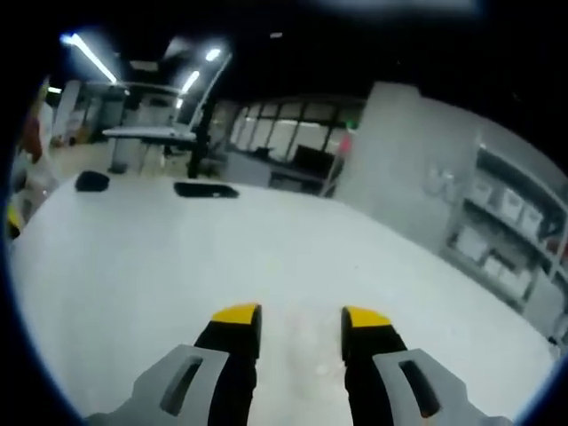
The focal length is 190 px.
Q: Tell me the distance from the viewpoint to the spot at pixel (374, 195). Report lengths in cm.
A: 249.0 centimeters
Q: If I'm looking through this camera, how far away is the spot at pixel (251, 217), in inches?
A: 15.8 inches
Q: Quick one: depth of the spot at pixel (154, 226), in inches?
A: 9.0 inches
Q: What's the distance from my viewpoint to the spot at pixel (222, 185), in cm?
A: 51.7 centimeters
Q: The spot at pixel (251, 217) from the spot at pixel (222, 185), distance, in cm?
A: 19.2 centimeters
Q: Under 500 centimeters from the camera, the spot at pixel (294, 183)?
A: Yes
